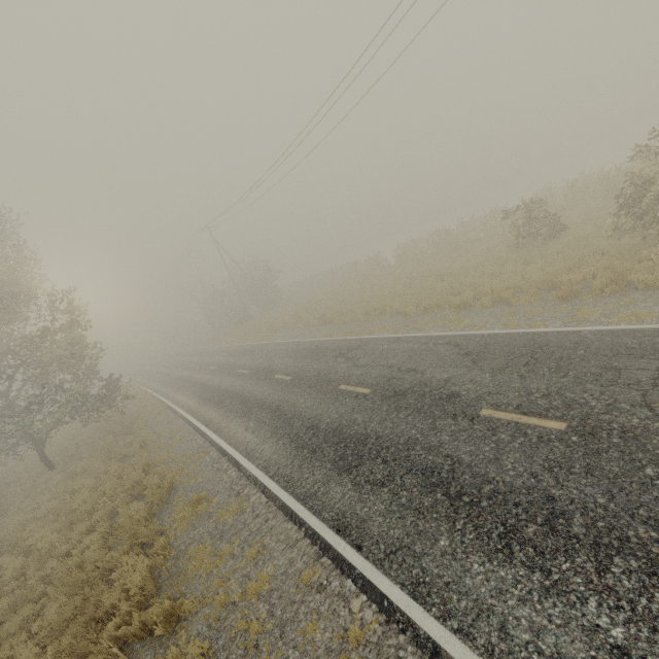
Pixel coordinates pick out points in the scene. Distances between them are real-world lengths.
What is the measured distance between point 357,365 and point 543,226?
11175 millimetres

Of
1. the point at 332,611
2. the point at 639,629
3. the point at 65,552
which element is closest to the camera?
the point at 639,629

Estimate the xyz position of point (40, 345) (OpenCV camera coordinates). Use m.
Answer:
(-13.71, 0.76, 15.64)

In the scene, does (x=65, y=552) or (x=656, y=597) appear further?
(x=65, y=552)

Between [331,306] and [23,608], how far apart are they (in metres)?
20.7

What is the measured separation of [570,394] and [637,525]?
2.63 metres

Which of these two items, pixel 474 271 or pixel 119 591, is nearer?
pixel 119 591

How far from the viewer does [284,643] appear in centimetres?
463

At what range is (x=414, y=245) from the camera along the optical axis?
85.6 ft

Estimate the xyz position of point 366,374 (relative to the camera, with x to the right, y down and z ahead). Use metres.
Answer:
(1.20, 1.47, 10.82)

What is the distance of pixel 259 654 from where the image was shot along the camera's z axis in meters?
4.64

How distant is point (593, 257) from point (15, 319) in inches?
932

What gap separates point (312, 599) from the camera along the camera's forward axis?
502 centimetres

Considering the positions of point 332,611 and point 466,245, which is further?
point 466,245

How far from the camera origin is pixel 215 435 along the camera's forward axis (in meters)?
12.2

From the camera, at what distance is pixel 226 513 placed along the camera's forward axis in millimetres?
7902

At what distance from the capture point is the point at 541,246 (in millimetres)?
15328

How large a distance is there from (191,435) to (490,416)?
11850 millimetres

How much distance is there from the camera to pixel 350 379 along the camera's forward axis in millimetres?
10984

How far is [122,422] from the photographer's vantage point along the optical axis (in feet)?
65.2

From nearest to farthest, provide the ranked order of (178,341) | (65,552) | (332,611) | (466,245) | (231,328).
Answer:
1. (332,611)
2. (65,552)
3. (466,245)
4. (231,328)
5. (178,341)

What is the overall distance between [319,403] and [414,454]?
174 inches

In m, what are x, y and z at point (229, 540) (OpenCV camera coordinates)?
(-2.14, 4.49, 7.03)
